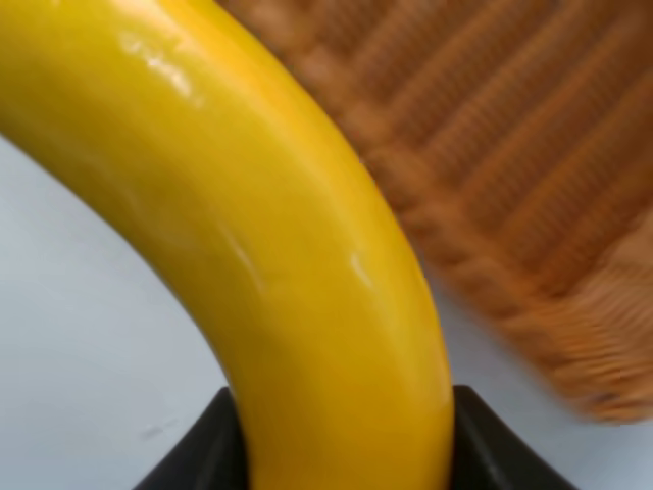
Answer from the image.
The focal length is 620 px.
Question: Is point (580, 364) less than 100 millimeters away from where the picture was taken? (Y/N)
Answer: N

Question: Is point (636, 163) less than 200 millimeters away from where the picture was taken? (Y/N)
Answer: N

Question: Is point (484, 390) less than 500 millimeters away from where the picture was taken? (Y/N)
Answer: Y

